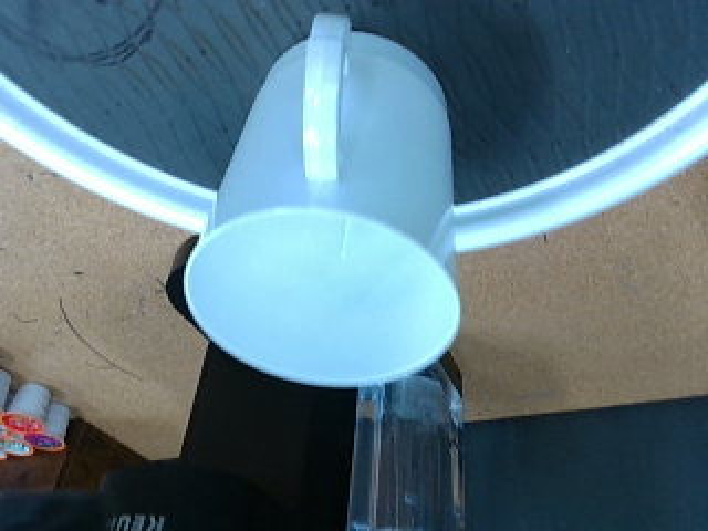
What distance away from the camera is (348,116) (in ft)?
0.58

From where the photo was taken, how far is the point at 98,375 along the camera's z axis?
771 mm

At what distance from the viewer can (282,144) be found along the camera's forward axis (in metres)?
0.17

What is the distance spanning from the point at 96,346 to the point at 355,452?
31.0 cm

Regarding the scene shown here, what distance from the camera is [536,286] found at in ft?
1.92

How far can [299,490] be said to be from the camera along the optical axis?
1.669 ft

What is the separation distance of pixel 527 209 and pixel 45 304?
0.56 m

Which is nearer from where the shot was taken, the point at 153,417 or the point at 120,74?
the point at 120,74

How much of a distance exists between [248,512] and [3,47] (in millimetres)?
321

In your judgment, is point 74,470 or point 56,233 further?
point 74,470

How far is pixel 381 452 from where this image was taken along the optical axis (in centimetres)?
59.6

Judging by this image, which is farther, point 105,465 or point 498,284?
point 105,465

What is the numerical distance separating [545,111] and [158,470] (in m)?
0.33

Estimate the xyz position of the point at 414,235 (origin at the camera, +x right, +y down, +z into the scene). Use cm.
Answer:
(1.2, -0.7, 15.9)

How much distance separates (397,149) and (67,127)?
0.14m

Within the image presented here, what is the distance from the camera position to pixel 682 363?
26.01 inches

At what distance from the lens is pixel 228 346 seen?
19.4 centimetres

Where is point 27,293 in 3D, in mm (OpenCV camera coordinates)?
(-323, 28, 652)

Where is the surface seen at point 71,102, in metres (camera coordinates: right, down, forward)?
(-0.103, -0.056, 0.238)

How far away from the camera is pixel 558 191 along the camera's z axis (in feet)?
0.80

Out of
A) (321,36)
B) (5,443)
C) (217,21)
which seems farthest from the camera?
(5,443)

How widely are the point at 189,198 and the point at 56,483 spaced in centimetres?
70.3

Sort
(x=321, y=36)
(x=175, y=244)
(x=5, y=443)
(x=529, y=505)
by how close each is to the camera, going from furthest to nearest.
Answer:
(x=5, y=443) → (x=529, y=505) → (x=175, y=244) → (x=321, y=36)
